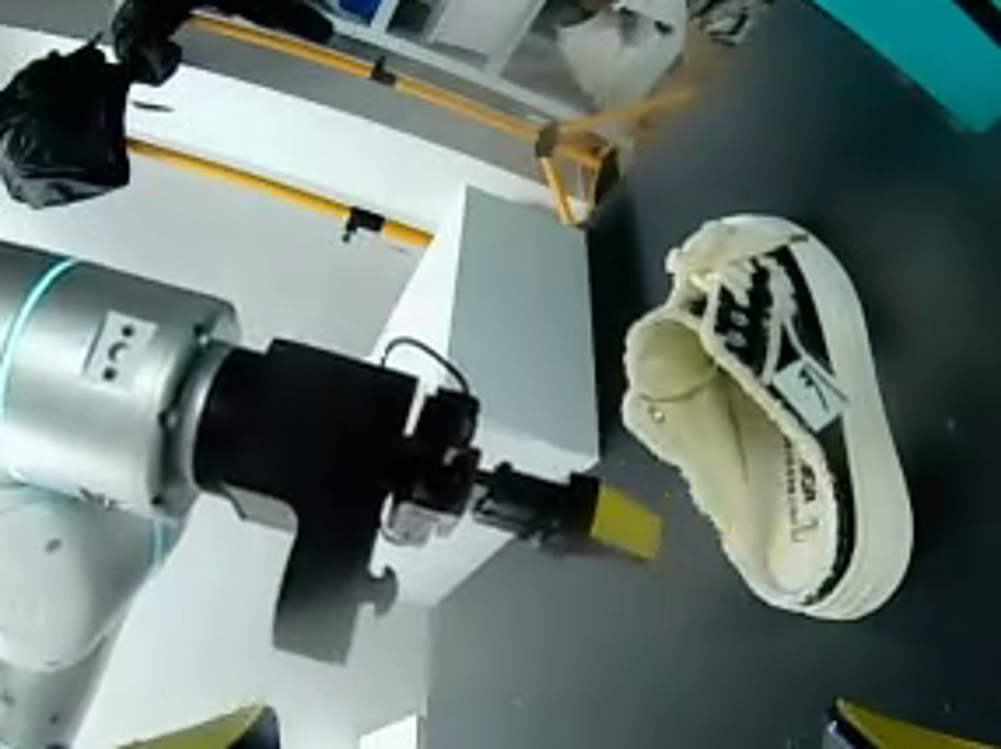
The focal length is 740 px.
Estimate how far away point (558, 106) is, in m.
2.362
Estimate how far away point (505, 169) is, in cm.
229.4
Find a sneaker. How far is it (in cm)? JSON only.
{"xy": [750, 379], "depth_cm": 32.8}
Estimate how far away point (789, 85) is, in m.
0.486
